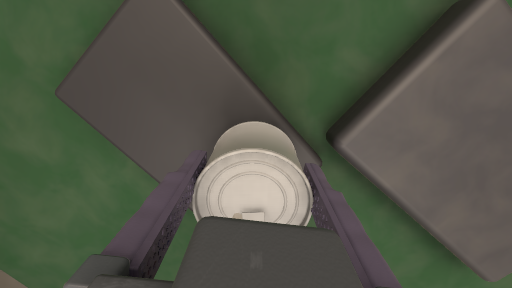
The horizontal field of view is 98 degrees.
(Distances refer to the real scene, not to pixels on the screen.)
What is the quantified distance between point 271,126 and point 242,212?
74 millimetres

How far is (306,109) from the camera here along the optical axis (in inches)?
8.74

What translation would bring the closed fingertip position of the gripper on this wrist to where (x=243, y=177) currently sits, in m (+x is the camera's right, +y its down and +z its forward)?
(-0.007, 0.003, -0.034)

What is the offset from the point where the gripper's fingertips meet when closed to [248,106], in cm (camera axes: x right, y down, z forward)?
(-0.6, -5.0, 3.2)

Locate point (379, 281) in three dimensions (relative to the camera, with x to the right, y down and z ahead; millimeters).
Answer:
(41, 46, 75)

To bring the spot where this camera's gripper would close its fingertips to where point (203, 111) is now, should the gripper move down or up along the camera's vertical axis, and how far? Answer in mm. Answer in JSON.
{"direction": "up", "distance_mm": 46}

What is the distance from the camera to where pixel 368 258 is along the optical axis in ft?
0.277

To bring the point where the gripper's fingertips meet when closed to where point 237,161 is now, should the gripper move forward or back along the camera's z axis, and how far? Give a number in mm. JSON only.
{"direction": "back", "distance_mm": 38}

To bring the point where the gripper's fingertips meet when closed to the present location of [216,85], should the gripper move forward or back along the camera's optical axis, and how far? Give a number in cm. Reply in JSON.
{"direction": "forward", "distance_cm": 2.6}

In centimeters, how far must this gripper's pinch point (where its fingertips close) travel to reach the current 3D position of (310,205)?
5.1

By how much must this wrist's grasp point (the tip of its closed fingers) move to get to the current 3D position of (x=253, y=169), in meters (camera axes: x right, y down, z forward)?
(-0.001, -0.002, -0.036)

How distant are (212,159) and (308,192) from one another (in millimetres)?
61

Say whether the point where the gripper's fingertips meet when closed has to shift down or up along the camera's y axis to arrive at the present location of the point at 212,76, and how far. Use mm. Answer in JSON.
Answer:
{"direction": "up", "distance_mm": 75}

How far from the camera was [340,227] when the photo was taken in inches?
3.97

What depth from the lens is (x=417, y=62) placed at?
17.5 cm

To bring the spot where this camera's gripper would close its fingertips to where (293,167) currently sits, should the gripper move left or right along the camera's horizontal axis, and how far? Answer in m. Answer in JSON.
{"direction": "right", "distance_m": 0.023}

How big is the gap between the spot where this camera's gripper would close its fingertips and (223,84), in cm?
7.8

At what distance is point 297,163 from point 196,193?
0.211 ft

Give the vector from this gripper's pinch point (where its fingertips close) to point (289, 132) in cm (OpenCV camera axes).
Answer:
(3.2, -2.8, 4.0)

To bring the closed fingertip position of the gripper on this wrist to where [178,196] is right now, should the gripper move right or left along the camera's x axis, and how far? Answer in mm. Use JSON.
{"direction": "left", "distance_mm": 36}
